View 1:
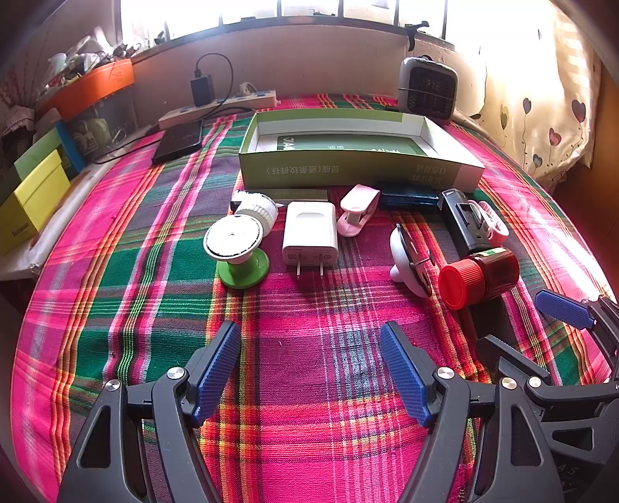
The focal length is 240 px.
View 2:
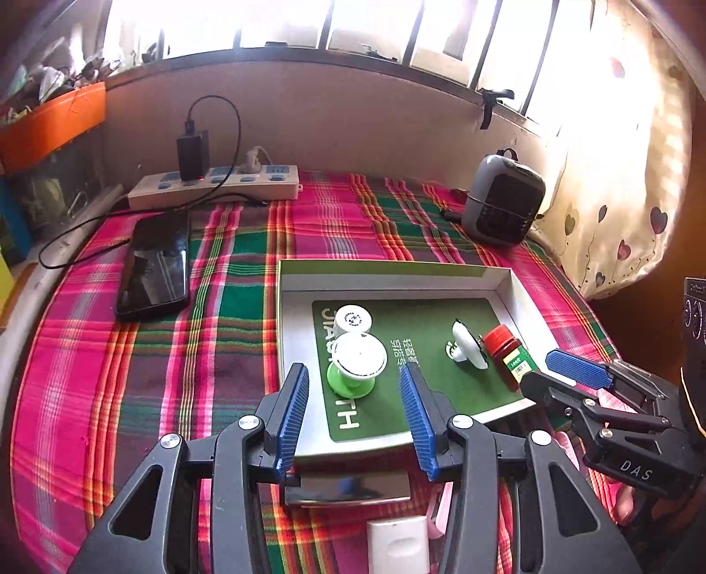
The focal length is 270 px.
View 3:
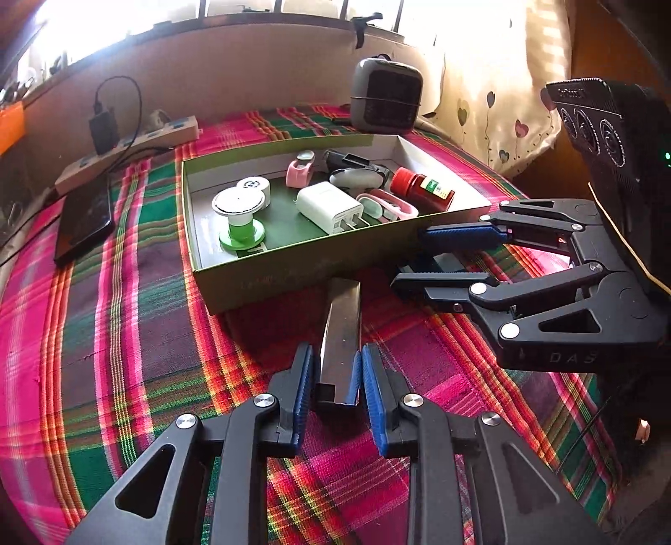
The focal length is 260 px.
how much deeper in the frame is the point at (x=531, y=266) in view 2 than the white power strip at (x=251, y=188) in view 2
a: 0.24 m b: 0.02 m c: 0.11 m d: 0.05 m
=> d: 0.05 m
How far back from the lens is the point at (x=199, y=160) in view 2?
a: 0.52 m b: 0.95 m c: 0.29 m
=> c: 0.29 m
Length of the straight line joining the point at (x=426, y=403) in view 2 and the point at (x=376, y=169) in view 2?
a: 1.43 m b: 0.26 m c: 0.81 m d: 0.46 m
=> d: 0.46 m
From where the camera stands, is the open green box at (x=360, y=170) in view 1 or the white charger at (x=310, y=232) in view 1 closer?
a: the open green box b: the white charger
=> b: the white charger
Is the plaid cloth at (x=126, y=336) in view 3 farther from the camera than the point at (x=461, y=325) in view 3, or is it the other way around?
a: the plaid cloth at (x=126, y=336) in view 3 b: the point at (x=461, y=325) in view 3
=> b: the point at (x=461, y=325) in view 3
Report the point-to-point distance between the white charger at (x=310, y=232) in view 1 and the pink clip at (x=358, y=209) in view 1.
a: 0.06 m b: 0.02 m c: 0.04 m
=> c: 0.04 m
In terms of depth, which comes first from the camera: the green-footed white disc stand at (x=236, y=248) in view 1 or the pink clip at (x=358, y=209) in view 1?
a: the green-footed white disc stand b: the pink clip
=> a: the green-footed white disc stand
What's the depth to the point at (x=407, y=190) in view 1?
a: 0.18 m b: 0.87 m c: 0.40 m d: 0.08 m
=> a: 0.18 m
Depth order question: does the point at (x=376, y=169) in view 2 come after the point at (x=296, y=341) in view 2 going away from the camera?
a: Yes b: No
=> a: Yes
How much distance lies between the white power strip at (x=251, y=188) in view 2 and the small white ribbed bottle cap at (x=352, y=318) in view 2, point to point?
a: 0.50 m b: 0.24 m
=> b: 0.24 m
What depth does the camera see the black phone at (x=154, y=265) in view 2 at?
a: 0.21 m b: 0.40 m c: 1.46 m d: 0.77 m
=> a: 0.21 m
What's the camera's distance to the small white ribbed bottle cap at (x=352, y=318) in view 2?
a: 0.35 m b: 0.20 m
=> b: 0.20 m
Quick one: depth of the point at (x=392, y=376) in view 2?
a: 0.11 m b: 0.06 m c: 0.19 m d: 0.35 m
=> c: 0.19 m
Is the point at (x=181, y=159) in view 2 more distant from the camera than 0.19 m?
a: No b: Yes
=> b: Yes
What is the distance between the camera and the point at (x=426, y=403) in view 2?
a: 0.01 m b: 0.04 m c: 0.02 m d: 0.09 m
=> d: 0.09 m
